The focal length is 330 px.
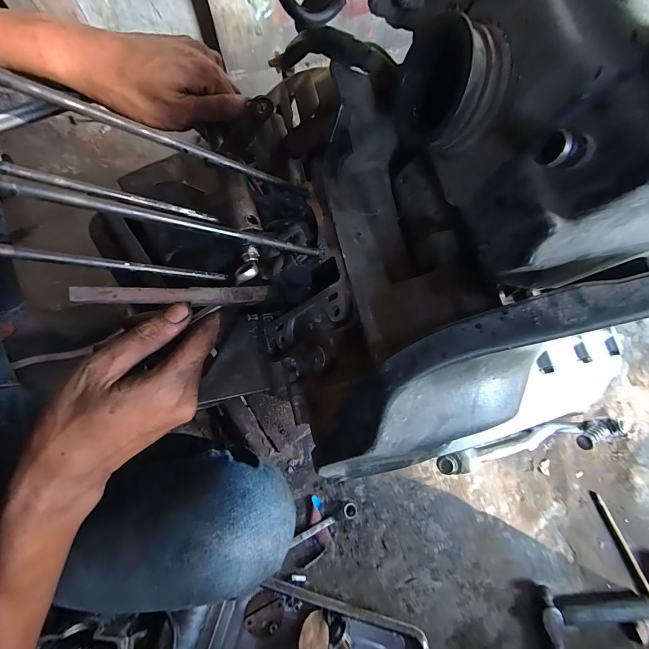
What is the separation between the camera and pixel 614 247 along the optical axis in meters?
0.151

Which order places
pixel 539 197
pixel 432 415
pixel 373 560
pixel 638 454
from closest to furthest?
pixel 539 197, pixel 432 415, pixel 373 560, pixel 638 454

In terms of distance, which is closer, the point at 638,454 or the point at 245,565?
the point at 245,565

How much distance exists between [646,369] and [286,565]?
84.8 centimetres

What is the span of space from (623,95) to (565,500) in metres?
0.763

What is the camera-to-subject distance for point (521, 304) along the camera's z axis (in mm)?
150

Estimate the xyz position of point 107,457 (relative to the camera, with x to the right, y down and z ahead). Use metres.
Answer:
(-0.140, 0.086, 0.216)

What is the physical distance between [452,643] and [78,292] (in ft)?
2.554

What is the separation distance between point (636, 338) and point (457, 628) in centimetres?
69.1

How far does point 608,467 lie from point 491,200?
2.562 ft

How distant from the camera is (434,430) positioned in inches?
6.88

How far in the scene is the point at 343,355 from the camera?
0.214 m

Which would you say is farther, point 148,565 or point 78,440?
point 148,565

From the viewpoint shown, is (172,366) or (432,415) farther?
(172,366)

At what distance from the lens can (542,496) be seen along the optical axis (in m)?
0.650

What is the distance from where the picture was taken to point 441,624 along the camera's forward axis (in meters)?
0.575

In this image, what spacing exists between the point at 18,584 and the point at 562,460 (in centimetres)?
81.4

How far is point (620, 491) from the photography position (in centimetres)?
65.6

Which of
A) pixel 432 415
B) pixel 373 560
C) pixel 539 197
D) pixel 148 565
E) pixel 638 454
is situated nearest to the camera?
pixel 539 197

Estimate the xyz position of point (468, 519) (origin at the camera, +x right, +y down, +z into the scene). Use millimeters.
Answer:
(270, 364, 625)

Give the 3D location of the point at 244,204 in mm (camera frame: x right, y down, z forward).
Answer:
(-57, -86, 239)

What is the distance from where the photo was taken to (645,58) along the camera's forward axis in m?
0.118

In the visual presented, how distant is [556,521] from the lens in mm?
636
